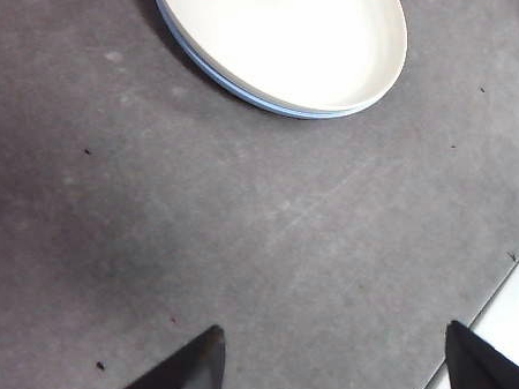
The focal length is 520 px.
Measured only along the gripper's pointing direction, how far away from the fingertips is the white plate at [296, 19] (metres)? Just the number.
0.334
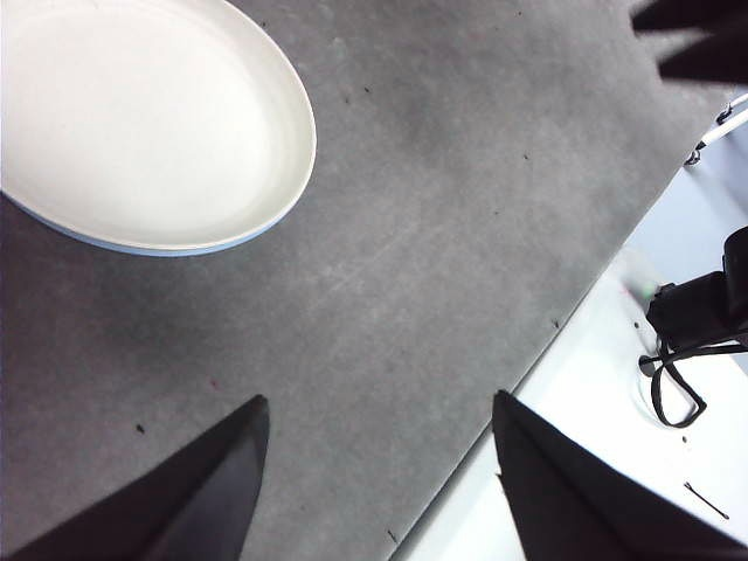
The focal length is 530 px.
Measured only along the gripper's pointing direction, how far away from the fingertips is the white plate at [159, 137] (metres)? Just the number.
0.233
